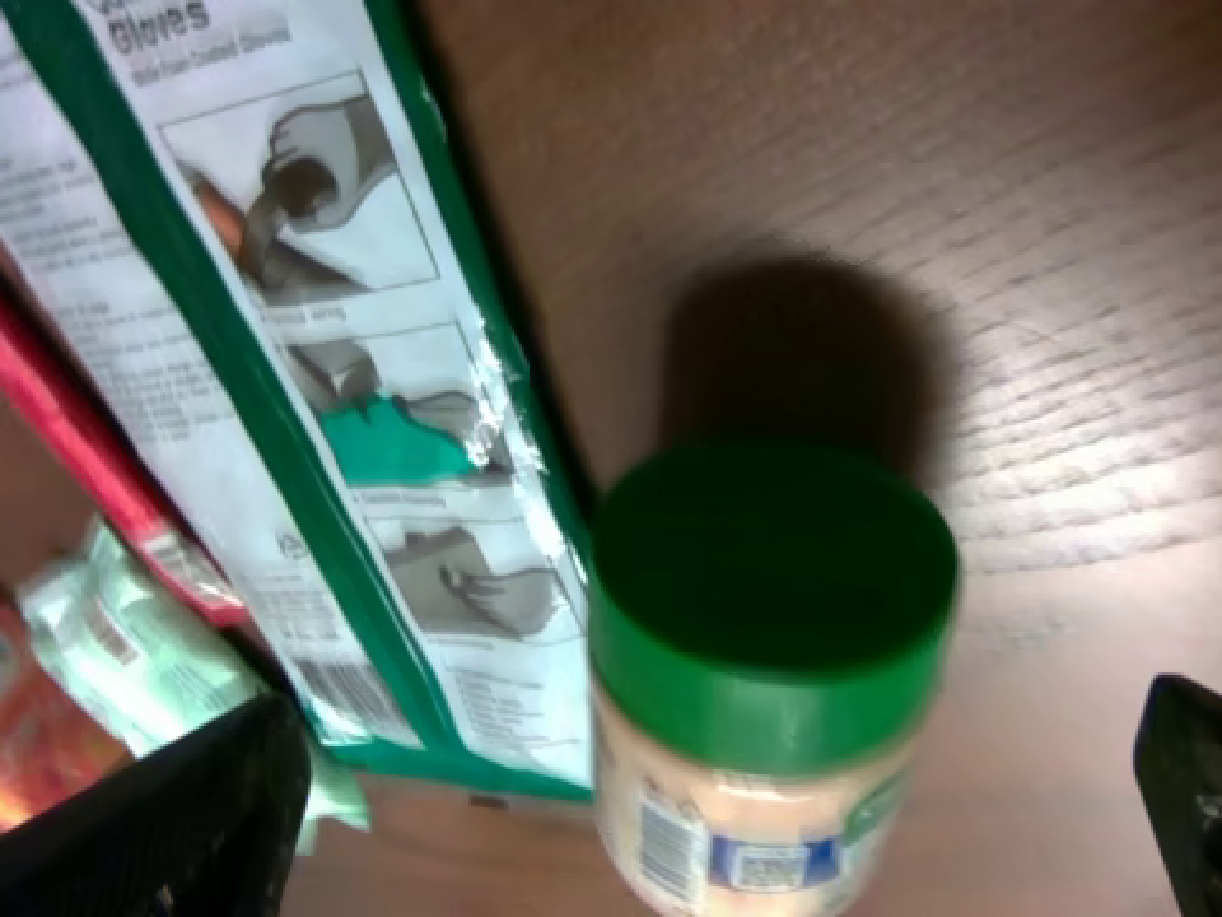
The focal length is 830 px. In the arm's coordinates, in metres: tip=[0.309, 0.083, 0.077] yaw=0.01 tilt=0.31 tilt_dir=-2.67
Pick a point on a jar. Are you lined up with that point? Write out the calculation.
Jar: pixel (765, 689)
Spot straight below the gripper: (819, 434)
Gap right in the image ≈ 0.003 m
Gap up in the image ≈ -0.012 m
Image right, in the arm's axes = (cos(yaw), sin(yaw)) = (cos(0.01), sin(0.01)) = (1.000, 0.010)
Image up, in the arm's axes = (-sin(yaw), cos(yaw)) = (-0.010, 1.000)
Move = gap right * image right + gap up * image up = 0.003 * (1.000, 0.010) + (-0.012) * (-0.010, 1.000) = (0.003, -0.012) m
Target = tip + move = (0.309, 0.083) + (0.003, -0.012) = (0.312, 0.071) m
Distance to move = sqrt(0.003^2 + (-0.012)^2) = 0.012 m
Lined up (within 0.02 m)? 0.012 < 0.02, so yes
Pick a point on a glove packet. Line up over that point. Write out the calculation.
Glove packet: pixel (281, 332)
Spot straight below the gripper: (819, 434)
Gap right in the image ≈ -0.119 m
Gap up in the image ≈ 0.006 m
Image right, in the arm's axes = (cos(yaw), sin(yaw)) = (cos(0.01), sin(0.01)) = (1.000, 0.010)
Image up, in the arm's axes = (-sin(yaw), cos(yaw)) = (-0.010, 1.000)
Move = gap right * image right + gap up * image up = -0.119 * (1.000, 0.010) + 0.006 * (-0.010, 1.000) = (-0.119, 0.005) m
Target = tip + move = (0.309, 0.083) + (-0.119, 0.005) = (0.190, 0.088) m
Distance to move = sqrt((-0.119)^2 + 0.005^2) = 0.119 m
Lined up already (within 0.02 m)? 0.119 >= 0.02, so no
